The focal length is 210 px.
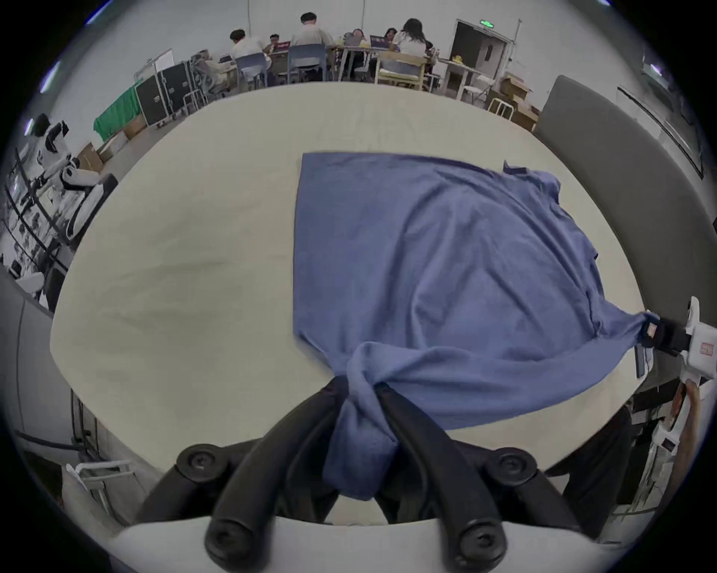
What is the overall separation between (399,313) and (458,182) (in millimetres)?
291

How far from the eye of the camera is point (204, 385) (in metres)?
0.174

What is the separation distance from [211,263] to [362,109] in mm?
619

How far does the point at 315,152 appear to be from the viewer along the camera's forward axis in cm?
35.5

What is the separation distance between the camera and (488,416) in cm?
14.4

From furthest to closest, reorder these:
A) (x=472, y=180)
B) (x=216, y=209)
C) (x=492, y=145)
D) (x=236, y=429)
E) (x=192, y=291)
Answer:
(x=492, y=145)
(x=472, y=180)
(x=216, y=209)
(x=192, y=291)
(x=236, y=429)

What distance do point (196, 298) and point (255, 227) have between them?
0.126m

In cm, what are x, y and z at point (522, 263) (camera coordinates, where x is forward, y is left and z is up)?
(26.1, -25.0, 3.6)

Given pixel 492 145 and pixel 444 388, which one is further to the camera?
pixel 492 145

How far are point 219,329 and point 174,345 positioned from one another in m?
0.071

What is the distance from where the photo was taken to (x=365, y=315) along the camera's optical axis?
217 mm

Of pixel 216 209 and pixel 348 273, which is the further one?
pixel 216 209

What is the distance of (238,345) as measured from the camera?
0.198 m

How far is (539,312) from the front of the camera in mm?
225

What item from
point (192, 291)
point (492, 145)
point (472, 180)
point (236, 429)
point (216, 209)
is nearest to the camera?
point (236, 429)

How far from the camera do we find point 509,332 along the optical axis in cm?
21.1

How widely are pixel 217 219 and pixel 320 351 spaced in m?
0.262

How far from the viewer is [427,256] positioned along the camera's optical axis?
247 mm

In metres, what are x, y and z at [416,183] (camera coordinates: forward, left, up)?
(0.319, -0.097, 0.173)

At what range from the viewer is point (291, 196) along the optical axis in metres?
0.299

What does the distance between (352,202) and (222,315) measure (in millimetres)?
229

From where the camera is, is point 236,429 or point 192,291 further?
point 192,291

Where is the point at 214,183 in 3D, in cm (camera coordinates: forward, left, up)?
(31.8, 27.8, 20.1)
